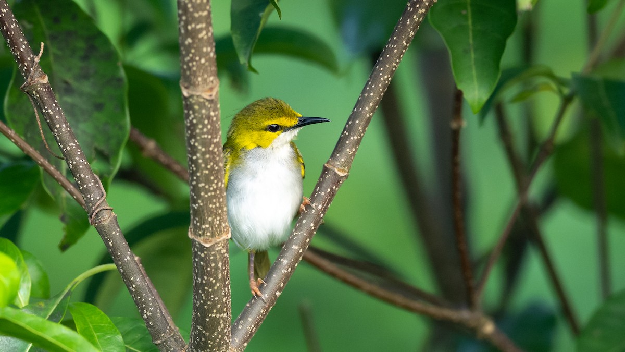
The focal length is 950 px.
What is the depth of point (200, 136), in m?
0.227
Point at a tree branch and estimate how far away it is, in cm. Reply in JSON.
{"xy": [459, 203], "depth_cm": 34.5}
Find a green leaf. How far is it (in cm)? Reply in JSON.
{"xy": [277, 47], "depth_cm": 37.5}
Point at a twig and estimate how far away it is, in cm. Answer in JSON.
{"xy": [534, 220], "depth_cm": 38.8}
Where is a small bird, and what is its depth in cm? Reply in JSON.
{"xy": [263, 178], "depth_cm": 35.0}
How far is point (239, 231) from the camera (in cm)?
35.1
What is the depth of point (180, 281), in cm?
38.1
